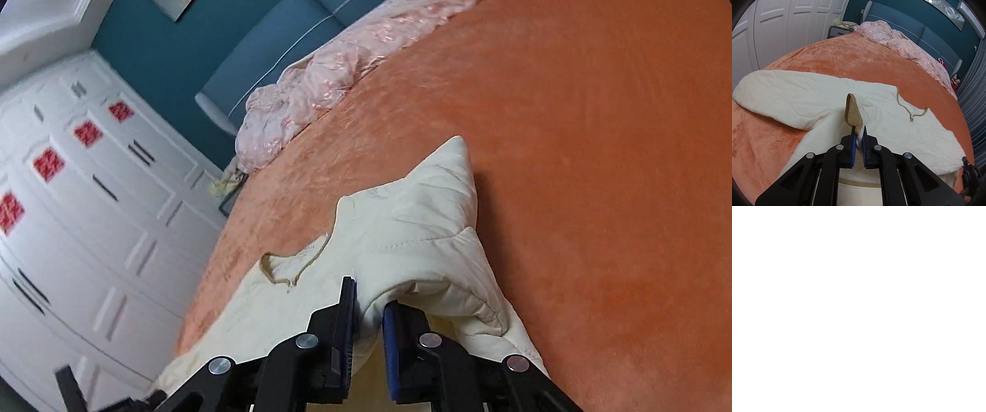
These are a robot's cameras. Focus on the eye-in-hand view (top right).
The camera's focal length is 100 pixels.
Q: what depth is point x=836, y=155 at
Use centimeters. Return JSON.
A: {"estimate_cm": 6.7}
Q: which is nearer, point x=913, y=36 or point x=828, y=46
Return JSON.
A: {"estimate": "point x=828, y=46"}
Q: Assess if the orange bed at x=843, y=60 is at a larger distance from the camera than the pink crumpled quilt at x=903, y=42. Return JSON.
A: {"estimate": false}
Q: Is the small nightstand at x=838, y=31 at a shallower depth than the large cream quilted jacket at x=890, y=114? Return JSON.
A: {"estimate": false}
